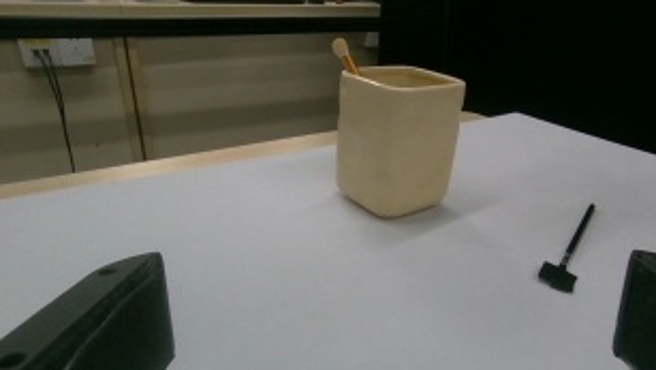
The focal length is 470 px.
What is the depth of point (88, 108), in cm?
135.0
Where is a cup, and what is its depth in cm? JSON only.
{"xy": [400, 101], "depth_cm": 34.1}
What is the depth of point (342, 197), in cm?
42.8
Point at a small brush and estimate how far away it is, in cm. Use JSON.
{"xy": [340, 48], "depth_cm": 37.4}
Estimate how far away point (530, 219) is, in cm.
41.3
